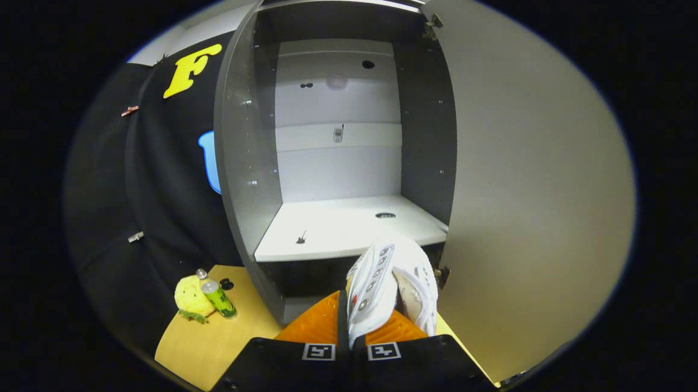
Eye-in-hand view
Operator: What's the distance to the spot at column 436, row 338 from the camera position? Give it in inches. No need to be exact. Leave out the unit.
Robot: 2
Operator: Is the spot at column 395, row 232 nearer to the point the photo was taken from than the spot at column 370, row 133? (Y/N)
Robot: Y.
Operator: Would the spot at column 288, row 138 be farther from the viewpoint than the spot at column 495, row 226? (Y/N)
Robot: Y.
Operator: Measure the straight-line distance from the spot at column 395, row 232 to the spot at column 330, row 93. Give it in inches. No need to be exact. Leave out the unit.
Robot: 17
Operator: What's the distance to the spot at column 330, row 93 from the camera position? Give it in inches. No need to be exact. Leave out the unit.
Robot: 19
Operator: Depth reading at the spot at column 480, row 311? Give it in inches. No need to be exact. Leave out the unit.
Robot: 8
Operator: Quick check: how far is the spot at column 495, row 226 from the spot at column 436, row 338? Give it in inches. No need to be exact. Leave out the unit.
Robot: 9
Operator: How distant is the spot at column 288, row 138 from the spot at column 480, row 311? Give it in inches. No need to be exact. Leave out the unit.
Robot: 24
